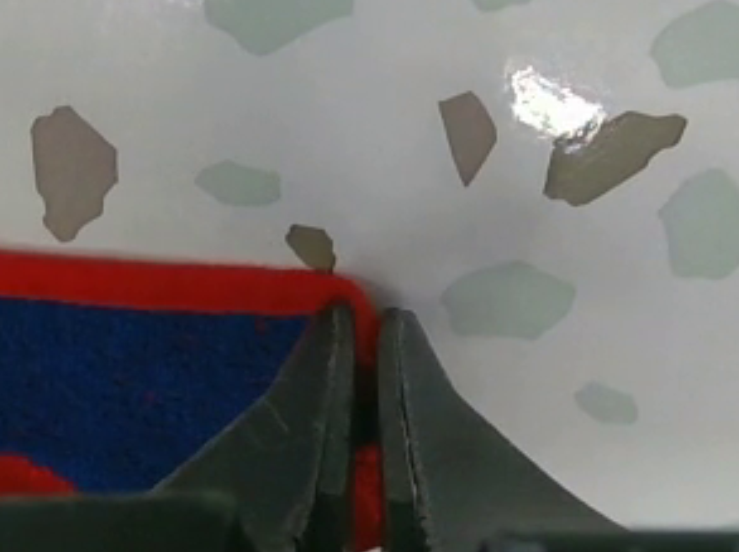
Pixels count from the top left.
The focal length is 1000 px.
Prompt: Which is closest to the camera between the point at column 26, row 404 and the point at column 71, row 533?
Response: The point at column 71, row 533

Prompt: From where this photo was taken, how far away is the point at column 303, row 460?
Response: Roughly 9 centimetres

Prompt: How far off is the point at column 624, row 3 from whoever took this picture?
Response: Roughly 12 centimetres

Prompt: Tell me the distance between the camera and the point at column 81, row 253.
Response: Roughly 14 centimetres

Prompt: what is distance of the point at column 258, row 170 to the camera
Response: Roughly 14 centimetres

